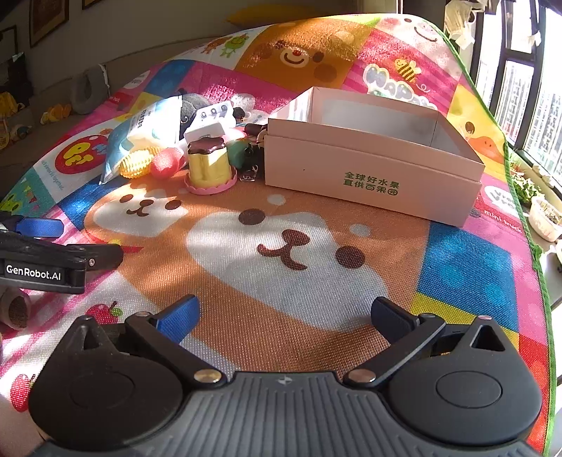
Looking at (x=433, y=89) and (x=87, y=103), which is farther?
(x=87, y=103)

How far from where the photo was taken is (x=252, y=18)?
77.1cm

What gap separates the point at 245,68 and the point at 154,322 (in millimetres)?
464

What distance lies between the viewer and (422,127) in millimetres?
324

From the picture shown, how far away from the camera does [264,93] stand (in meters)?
0.405

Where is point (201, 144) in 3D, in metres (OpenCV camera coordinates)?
(-0.079, -0.089, 0.232)

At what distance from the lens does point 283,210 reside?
225 mm

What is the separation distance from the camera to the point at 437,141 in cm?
30.4

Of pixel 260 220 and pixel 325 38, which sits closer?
pixel 260 220

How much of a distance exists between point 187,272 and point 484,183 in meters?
0.383

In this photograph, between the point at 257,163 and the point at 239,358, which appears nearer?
the point at 239,358

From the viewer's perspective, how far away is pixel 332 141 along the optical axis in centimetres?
20.3

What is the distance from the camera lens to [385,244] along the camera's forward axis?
0.194m

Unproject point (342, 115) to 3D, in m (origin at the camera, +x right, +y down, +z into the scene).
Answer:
(0.088, -0.183, 0.355)

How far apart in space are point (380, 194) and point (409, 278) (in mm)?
82

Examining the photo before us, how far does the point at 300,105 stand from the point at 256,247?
205mm

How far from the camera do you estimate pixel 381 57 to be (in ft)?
1.173

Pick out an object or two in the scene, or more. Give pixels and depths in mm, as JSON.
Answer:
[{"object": "blue-white wipes pack", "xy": [140, 133], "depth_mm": 254}, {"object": "yellow pudding toy", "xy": [210, 165], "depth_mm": 230}, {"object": "red toy fruit", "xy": [165, 163], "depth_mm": 252}, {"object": "white battery charger", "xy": [210, 123], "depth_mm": 260}, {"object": "mat", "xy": [281, 246], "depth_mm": 192}, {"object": "yellow toy corn", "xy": [137, 163], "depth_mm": 256}]
